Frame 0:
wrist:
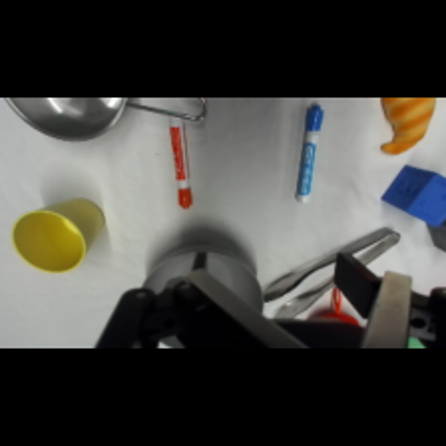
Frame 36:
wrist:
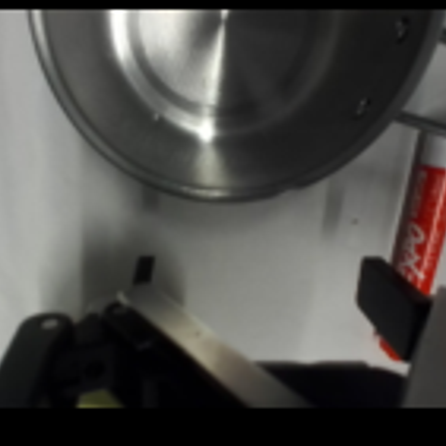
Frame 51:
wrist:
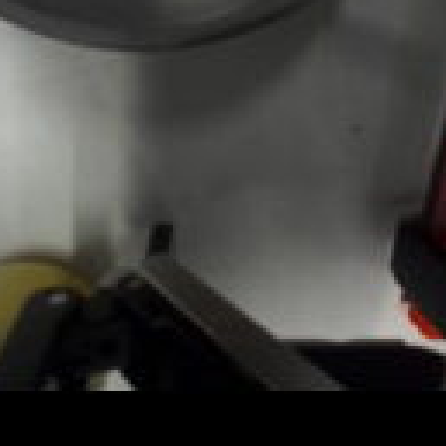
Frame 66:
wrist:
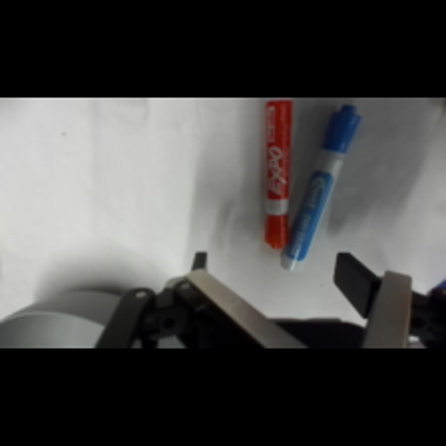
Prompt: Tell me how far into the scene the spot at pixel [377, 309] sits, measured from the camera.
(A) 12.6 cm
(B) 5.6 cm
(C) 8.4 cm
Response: C

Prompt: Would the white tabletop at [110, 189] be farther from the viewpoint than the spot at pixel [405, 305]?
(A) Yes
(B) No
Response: A

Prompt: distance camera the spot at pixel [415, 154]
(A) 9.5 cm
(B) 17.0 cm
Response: B

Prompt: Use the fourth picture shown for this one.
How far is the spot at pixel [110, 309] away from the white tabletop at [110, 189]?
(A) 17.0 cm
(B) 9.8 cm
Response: B

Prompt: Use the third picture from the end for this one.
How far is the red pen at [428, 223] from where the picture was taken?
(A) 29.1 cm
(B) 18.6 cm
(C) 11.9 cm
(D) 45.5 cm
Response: B

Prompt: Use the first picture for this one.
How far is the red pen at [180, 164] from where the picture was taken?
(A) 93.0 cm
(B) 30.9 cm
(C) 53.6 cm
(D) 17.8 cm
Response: B

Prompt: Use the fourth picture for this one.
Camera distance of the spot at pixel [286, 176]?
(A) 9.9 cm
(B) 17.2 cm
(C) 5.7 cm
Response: B

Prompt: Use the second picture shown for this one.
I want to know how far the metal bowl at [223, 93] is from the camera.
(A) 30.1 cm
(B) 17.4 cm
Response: B

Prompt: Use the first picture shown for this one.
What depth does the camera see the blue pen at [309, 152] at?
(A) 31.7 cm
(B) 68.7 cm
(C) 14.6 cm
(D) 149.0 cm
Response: A

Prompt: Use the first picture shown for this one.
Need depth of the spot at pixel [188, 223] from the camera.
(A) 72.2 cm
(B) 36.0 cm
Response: B

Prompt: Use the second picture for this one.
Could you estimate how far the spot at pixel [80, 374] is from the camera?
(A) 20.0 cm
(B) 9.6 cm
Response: B

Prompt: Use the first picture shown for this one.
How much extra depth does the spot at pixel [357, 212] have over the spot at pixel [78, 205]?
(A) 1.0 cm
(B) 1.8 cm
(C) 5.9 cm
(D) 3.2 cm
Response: C

